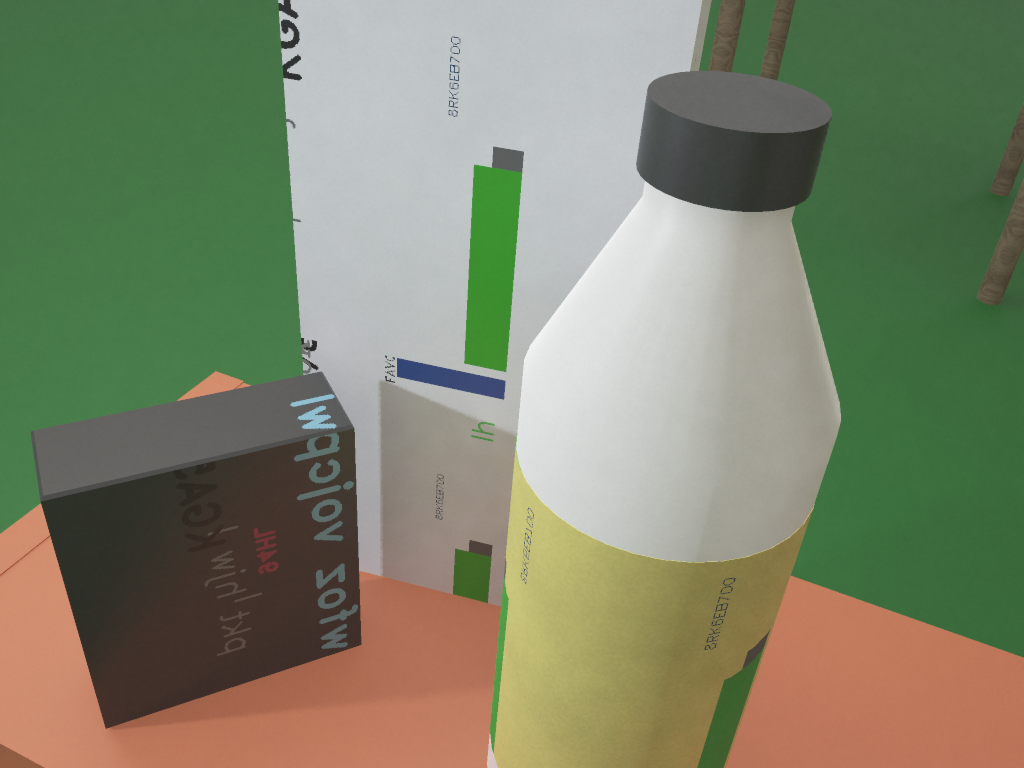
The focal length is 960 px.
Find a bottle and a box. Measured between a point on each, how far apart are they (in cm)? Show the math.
Bottle: at (668, 446), depth ≈ 16.3 cm
Box: at (205, 539), depth ≈ 24.1 cm
Gap across the image ≈ 10.8 cm
Depth gap = 24.1 − 16.3 = 7.8 cm
Distance = √(gap across the image² + depth gap²) = √(10.8² + 7.8²) = 13.3 cm
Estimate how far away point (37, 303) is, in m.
1.015
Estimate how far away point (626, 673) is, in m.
0.194
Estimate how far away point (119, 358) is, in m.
0.943
